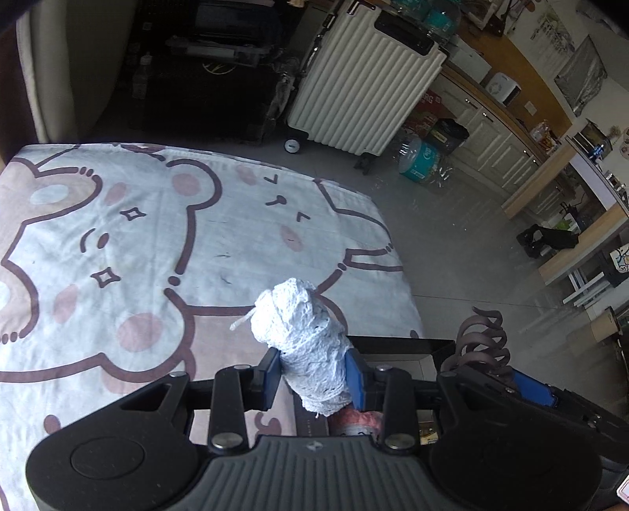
Depth estimate for the bed sheet seen at column 157, row 236, please.

Approximately 0.321 m

closest to cam between the coil seen at column 481, row 341 and the white crocheted cloth roll seen at column 302, row 333?

The white crocheted cloth roll

Is distance camera to the black open box seen at column 397, row 346 smaller than 0.58 m? Write 1 for yes and 0 for no.

1

From the camera, how far is the spot at column 235, row 381?

Approximately 0.092 m

